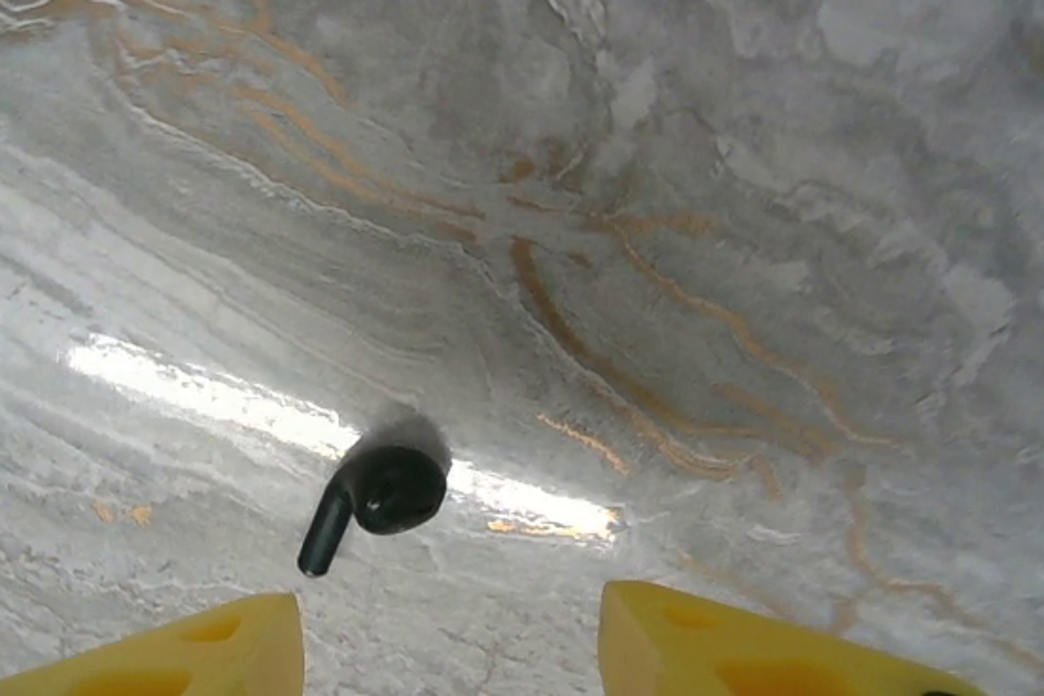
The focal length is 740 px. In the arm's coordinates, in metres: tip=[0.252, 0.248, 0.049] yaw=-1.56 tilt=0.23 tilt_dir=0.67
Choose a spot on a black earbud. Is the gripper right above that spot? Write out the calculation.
Black earbud: pixel (390, 487)
Going straight down, the gripper lands at: (477, 488)
Gap right in the picture ~ -0.014 m
Gap up in the picture ~ 0.003 m
Picture right, in the arm's axes = (cos(yaw), sin(yaw)) = (cos(-1.56), sin(-1.56)) = (0.011, -1.000)
Picture up, in the arm's axes = (-sin(yaw), cos(yaw)) = (1.000, 0.011)
Move = gap right * picture right + gap up * picture up = -0.014 * (0.011, -1.000) + 0.003 * (1.000, 0.011) = (0.003, 0.014) m
Goal = tip + move = (0.252, 0.248) + (0.003, 0.014) = (0.255, 0.262) m
Length of the move = sqrt(0.003**2 + 0.014**2) = 0.014 m
Lined up (within 0.02 m)? 0.014 < 0.02, so yes
